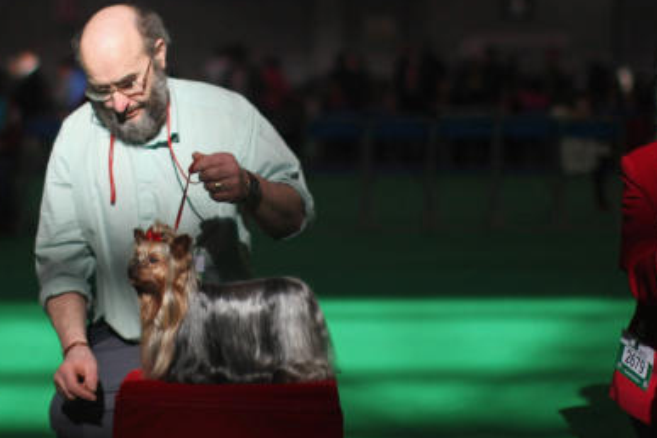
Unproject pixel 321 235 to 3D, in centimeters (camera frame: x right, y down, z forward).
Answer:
(-6, 13, 1059)

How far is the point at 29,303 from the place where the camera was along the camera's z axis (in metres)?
7.01

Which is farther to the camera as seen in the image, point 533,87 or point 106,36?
point 533,87

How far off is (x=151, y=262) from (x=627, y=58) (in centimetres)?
2159

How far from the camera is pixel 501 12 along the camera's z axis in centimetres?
2341

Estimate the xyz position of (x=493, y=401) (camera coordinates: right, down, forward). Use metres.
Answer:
(0.61, 0.68, 4.97)

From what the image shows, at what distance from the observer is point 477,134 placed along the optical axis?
37.0 ft

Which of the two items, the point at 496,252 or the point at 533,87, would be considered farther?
the point at 533,87

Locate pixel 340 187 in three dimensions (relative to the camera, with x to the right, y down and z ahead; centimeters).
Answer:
(14, -40, 1613)

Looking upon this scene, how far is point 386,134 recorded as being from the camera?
1153 cm

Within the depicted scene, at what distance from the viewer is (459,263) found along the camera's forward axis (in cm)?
886

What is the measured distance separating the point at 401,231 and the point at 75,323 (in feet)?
25.2

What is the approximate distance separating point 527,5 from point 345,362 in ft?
61.1

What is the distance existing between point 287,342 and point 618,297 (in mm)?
4533

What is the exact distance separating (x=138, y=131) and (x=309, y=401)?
0.82 meters

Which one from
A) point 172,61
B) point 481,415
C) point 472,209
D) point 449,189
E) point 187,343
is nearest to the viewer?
point 187,343

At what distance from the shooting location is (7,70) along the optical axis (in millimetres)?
23135

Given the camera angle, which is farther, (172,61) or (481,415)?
(481,415)

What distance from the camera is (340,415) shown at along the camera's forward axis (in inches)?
126

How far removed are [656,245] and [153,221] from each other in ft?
4.41

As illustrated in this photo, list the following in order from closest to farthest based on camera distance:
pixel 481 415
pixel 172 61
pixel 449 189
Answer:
pixel 172 61
pixel 481 415
pixel 449 189

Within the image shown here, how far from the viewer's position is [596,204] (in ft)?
42.6

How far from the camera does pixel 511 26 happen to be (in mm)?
23484
